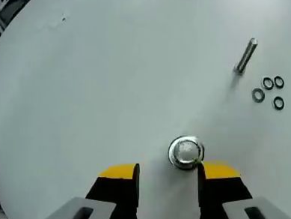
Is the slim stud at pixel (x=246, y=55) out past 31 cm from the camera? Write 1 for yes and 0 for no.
0
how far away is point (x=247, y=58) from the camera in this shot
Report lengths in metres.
Approximately 0.143 m.
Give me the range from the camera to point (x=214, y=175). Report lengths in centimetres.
Approximately 8.1 cm.
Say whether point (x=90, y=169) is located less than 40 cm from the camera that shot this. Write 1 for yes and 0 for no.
1
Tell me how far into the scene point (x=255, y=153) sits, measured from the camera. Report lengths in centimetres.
Approximately 14.5 cm.
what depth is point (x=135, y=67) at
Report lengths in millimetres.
Approximately 214 mm.
